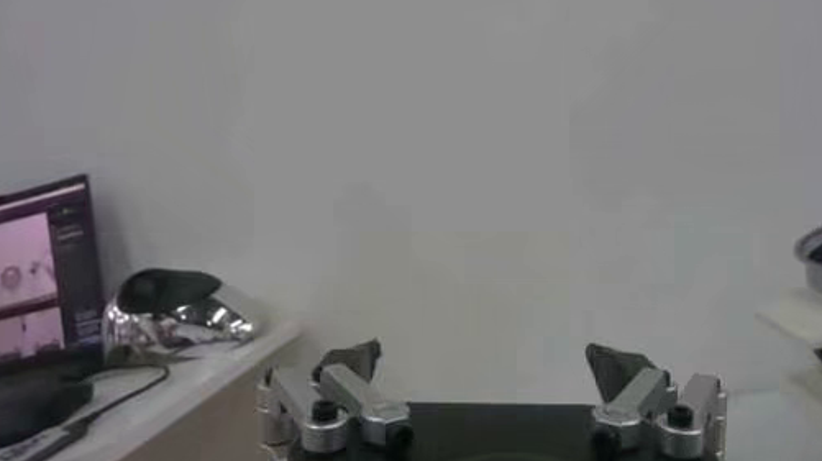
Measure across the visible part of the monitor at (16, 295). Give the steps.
Real size ≈ 25.6 cm
Edges: (3, 196), (25, 363)
Size in the image = √((25 - 3)² + (363 - 196)²) = 168 px
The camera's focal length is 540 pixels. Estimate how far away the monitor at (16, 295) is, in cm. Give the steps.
Distance from the camera = focal length · real size / size in the image = 540 · 25.6 / 168 = 82.3 cm
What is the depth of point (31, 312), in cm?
80.0
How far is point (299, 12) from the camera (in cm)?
73.8
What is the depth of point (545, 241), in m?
0.702
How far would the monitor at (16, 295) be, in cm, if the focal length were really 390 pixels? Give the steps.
Distance from the camera = focal length · real size / size in the image = 390 · 25.6 / 168 = 59.4 cm
